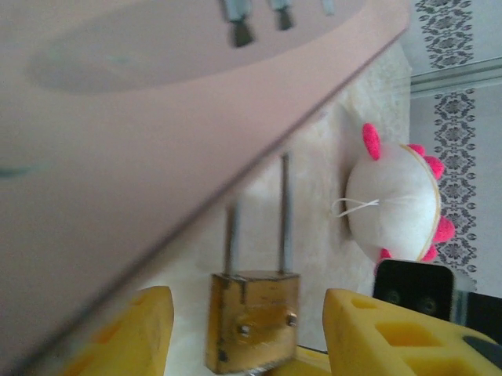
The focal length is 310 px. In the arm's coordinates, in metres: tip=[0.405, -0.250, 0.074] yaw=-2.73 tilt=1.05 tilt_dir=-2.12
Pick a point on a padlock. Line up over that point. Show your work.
Padlock: at (253, 305)
Spot straight below the gripper: (248, 303)
Gap right in the image ≈ -0.004 m
Gap up in the image ≈ 0.002 m
Image right, in the arm's axes = (cos(yaw), sin(yaw)) = (cos(-2.73), sin(-2.73)) = (-0.916, -0.400)
Image up, in the arm's axes = (-sin(yaw), cos(yaw)) = (0.400, -0.916)
Move = gap right × image right + gap up × image up = -0.004 × (-0.916, -0.400) + 0.002 × (0.400, -0.916) = (0.004, 0.000) m
Target = tip + move = (0.405, -0.250) + (0.004, 0.000) = (0.409, -0.250) m
Length of the move = √(0.004² + 0.000²) = 0.004 m
Lined up before moving (within 0.02 m)? 0.004 < 0.02, so yes
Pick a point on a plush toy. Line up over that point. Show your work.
Plush toy: at (393, 197)
Spot straight below the gripper: (248, 303)
Gap right in the image ≈ 0.209 m
Gap up in the image ≈ 0.041 m
Image right, in the arm's axes = (cos(yaw), sin(yaw)) = (cos(-2.73), sin(-2.73)) = (-0.916, -0.400)
Image up, in the arm's axes = (-sin(yaw), cos(yaw)) = (0.400, -0.916)
Move = gap right × image right + gap up × image up = 0.209 × (-0.916, -0.400) + 0.041 × (0.400, -0.916) = (-0.175, -0.121) m
Target = tip + move = (0.405, -0.250) + (-0.175, -0.121) = (0.230, -0.371) m
Length of the move = √((-0.175)² + (-0.121)²) = 0.213 m
Lined up before moving (within 0.02 m)? 0.213 ≥ 0.02, so no
